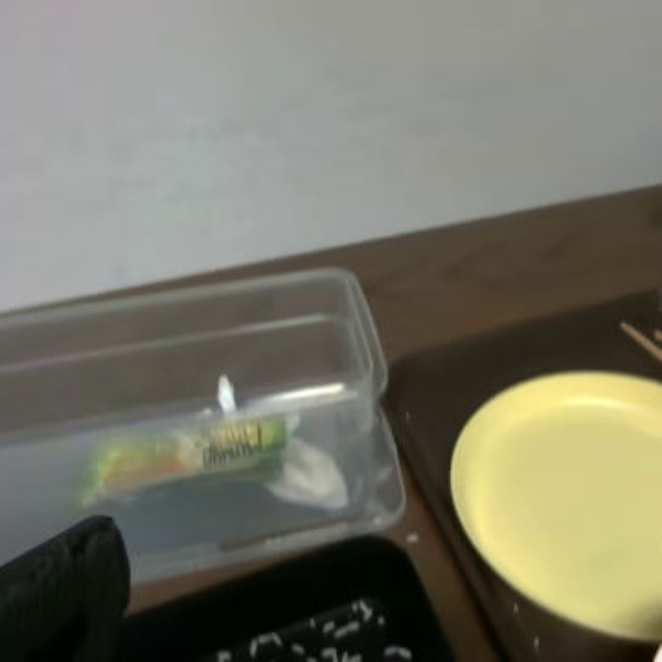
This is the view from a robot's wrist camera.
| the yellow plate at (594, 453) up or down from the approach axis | Down. |
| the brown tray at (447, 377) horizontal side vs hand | Right. |
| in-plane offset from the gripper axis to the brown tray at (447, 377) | 0.038 m to the right and 0.155 m down. |
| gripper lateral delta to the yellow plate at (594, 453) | 0.125 m to the right. |
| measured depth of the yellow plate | 0.374 m. |
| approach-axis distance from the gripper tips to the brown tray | 0.314 m. |
